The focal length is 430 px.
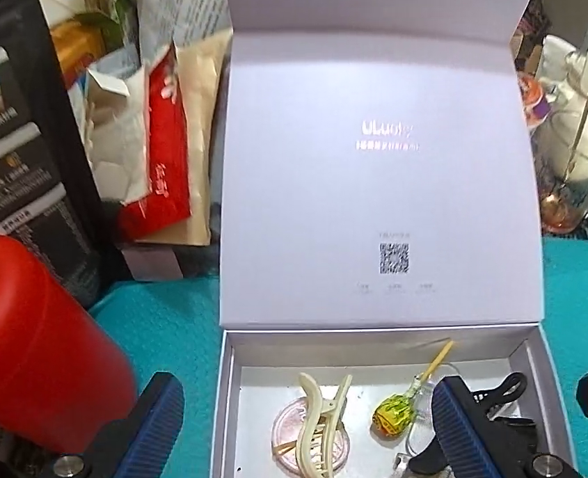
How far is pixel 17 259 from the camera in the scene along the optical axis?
0.643 feet

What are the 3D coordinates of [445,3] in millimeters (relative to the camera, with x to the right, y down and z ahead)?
(109, -174, 265)

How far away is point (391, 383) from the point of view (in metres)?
0.293

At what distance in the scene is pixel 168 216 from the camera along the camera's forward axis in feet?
0.957

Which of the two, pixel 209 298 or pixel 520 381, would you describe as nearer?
pixel 520 381

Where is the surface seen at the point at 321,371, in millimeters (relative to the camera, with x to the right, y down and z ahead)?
(20, 96, 301)

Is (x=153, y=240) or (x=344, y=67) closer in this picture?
(x=344, y=67)

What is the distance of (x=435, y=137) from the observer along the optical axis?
28.0cm

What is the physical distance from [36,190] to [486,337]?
32.1 centimetres

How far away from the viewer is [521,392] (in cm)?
25.9

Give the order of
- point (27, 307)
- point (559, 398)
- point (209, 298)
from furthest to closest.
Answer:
point (209, 298) → point (559, 398) → point (27, 307)

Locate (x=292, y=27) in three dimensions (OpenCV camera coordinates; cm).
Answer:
(-0.2, -16.2, 29.8)

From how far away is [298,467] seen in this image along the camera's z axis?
9.48 inches

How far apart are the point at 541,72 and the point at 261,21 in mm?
402

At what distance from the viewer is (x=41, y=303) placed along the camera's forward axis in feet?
0.644

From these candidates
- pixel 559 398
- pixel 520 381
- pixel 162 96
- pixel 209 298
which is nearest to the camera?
pixel 559 398

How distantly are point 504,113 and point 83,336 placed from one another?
32.8 centimetres

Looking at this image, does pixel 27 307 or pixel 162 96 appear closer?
pixel 27 307

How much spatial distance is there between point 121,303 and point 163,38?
0.267 metres

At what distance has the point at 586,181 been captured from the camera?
0.356 m

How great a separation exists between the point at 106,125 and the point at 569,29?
216.6 cm

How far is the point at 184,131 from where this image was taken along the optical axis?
30.1 centimetres

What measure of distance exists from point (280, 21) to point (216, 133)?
99 millimetres
